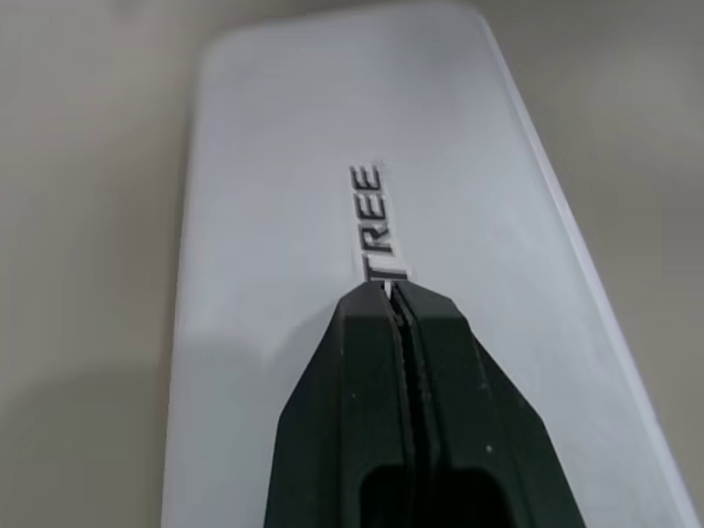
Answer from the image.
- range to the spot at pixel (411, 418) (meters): 0.065
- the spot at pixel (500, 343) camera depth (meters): 0.095
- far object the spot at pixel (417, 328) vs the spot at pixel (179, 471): spot at pixel (179, 471)
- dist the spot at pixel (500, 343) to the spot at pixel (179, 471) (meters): 0.060
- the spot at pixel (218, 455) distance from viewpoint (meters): 0.091
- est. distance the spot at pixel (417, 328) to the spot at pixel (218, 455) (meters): 0.043
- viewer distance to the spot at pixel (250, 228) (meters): 0.116
